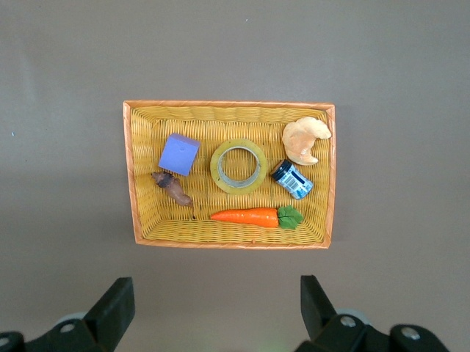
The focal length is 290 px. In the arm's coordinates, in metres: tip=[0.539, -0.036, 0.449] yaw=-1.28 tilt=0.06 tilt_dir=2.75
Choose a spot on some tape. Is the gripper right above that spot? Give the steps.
Tape: pixel (232, 186)
Spot straight below the gripper: (237, 170)
Offset right in the image: about -0.010 m
Offset up in the image: about -0.026 m
Image right, in the arm's axes = (cos(yaw), sin(yaw)) = (cos(-1.28), sin(-1.28)) = (0.287, -0.958)
Image up, in the arm's axes = (-sin(yaw), cos(yaw)) = (0.958, 0.287)
Move = offset right * image right + offset up * image up = -0.010 * (0.287, -0.958) + (-0.026) * (0.958, 0.287) = (-0.028, 0.002) m
New position = tip + move = (0.539, -0.036) + (-0.028, 0.002) = (0.511, -0.034) m
Length of the move = sqrt((-0.028)^2 + 0.002^2) = 0.028 m
Lined up (within 0.02 m)? 0.028 >= 0.02, so no
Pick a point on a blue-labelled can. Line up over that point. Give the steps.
Blue-labelled can: pixel (284, 174)
Spot straight below the gripper: (237, 170)
Offset right in the image: about 0.092 m
Offset up in the image: about -0.002 m
Image right, in the arm's axes = (cos(yaw), sin(yaw)) = (cos(-1.28), sin(-1.28)) = (0.287, -0.958)
Image up, in the arm's axes = (-sin(yaw), cos(yaw)) = (0.958, 0.287)
Move = offset right * image right + offset up * image up = 0.092 * (0.287, -0.958) + (-0.002) * (0.958, 0.287) = (0.024, -0.089) m
New position = tip + move = (0.539, -0.036) + (0.024, -0.089) = (0.563, -0.125) m
Length of the move = sqrt(0.024^2 + (-0.089)^2) = 0.092 m
Lined up already (within 0.02 m)? 0.092 >= 0.02, so no
